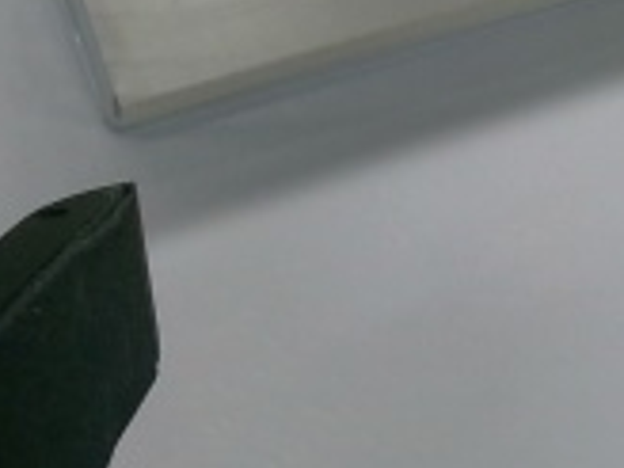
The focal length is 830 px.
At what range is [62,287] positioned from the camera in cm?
8.6

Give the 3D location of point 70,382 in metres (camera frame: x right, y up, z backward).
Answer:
(-0.024, -0.015, -0.087)

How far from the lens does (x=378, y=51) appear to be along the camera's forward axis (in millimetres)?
297

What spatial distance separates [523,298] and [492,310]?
11mm

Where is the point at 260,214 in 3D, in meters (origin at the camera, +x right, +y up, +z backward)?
(-0.015, 0.006, -0.266)

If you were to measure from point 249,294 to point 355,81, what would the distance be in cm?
9.4

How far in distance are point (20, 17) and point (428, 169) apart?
0.16 m

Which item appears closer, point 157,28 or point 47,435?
point 47,435

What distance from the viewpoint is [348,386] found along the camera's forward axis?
232mm

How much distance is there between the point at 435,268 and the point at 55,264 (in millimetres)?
180

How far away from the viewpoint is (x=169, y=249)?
10.19 inches

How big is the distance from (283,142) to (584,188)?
102mm

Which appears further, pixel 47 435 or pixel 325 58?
pixel 325 58

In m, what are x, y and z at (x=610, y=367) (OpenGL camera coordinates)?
(0.088, -0.039, -0.234)

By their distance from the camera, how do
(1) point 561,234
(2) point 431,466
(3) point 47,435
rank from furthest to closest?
(1) point 561,234 > (2) point 431,466 > (3) point 47,435

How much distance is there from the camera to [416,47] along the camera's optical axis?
306 mm

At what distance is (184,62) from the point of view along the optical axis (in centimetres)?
28.4

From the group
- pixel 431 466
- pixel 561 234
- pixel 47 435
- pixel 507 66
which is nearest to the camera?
pixel 47 435

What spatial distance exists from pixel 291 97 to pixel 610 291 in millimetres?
127

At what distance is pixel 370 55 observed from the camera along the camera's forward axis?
0.30 m

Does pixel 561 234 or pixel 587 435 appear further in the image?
pixel 561 234

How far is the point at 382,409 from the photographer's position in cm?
22.9

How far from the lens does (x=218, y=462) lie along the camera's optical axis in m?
0.22
